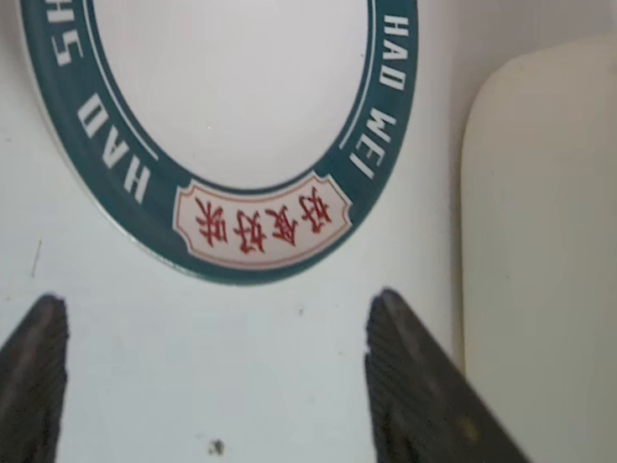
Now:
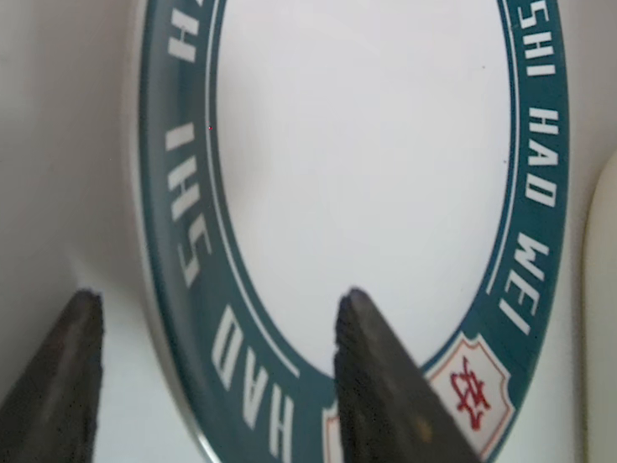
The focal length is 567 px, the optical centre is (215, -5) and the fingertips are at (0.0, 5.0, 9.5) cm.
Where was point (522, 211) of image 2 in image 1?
[375, 92]
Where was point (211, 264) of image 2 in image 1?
[82, 63]
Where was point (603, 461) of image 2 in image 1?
[471, 310]
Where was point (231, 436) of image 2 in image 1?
[97, 172]
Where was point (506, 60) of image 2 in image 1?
out of view
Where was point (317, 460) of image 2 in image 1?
[166, 213]
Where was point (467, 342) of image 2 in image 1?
[317, 178]
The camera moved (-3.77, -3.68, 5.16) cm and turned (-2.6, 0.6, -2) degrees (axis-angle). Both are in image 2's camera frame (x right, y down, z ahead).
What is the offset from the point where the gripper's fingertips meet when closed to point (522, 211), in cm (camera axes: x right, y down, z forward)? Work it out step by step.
In image 1: (375, 92)
Lens distortion: small
With the camera's turn undone = (375, 92) rotated by (2.6, -0.6, 2) degrees = (365, 71)
Parallax in x = 365 - 522 = -157 px
Pixels from centre = 365 - 215 = 150 px
Depth = (focal length · move right - pixels from centre · move ahead) / parallax = (567 · (-3.77) - 150 · 5.16) / (-157) = (-2137.59 - 774) / (-157) = -2911.59 / (-157) = 18.5 cm
Right of the camera ≈ 10.0 cm
Down from the camera ≈ 6.6 cm
From the fingertips = (right, down, depth) - fingertips = (10.0, 6.6, 18.5) - (0.0, 5.0, 9.5) = (10.0, 1.6, 9.0) cm
Between the fingers? no
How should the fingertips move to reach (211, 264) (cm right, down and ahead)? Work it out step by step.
In image 1: (82, 63)
Lens distortion: small
With the camera's turn undone = (82, 63) rotated by (2.6, -0.6, 2) degrees = (74, 32)
Parallax in y = 32 - 264 = -232 px
Pixels from centre = 32 - (-5) = 37 px
Depth = (focal length · move down - pixels from centre · move ahead) / parallax = (567 · (-3.68) - 37 · 5.16) / (-232) = (-2086.56 - 190.92) / (-232) = -2277.48 / (-232) = 9.8 cm
Right of the camera ≈ -0.1 cm
Down from the camera ≈ 4.4 cm
From the fingertips = (right, down, depth) - fingertips = (-0.1, 4.4, 9.8) - (0.0, 5.0, 9.5) = (-0.1, -0.6, 0.3) cm
Between the fingers? maybe
